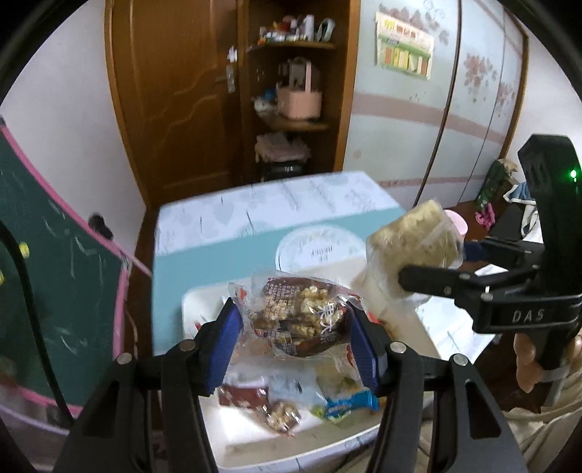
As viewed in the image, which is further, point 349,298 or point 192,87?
point 192,87

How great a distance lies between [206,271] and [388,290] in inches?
14.46

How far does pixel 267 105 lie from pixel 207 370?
4.622 ft

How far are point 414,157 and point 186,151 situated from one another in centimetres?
154.6

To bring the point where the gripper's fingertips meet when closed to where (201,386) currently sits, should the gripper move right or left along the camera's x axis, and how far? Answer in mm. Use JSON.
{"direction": "left", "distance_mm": 28}

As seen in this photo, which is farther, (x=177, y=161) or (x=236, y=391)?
(x=177, y=161)

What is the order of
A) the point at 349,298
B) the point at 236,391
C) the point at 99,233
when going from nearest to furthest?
the point at 349,298 < the point at 236,391 < the point at 99,233

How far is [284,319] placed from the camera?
10.2 centimetres

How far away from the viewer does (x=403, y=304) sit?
0.145 metres

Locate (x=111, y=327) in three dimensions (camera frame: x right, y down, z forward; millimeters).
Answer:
(-474, 214, 426)

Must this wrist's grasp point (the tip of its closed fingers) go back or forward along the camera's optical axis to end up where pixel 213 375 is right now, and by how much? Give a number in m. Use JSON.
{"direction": "back", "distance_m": 0.064}

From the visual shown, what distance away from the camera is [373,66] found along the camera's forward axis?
717mm

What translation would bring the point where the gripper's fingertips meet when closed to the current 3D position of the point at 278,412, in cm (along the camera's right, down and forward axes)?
(-1.4, 17.8, 10.0)

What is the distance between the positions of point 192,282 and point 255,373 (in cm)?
23.1

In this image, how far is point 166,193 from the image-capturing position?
5.052 ft

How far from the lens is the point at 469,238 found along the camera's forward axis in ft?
4.888

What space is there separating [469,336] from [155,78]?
1815mm

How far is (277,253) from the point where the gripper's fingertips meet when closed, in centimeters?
33.6

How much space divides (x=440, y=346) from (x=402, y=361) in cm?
37.6

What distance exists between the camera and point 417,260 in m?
0.134

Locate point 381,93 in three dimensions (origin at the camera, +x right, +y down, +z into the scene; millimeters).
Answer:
(445, -746, 832)

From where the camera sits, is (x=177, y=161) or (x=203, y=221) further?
(x=177, y=161)

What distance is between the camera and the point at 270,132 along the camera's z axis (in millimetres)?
1446

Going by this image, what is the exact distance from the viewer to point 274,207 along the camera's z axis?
0.567 metres

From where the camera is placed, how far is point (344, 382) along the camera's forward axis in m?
0.257

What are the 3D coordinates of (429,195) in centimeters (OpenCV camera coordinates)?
(112.8, -41.5, 152.3)

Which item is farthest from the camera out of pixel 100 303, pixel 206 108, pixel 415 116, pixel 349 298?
pixel 206 108
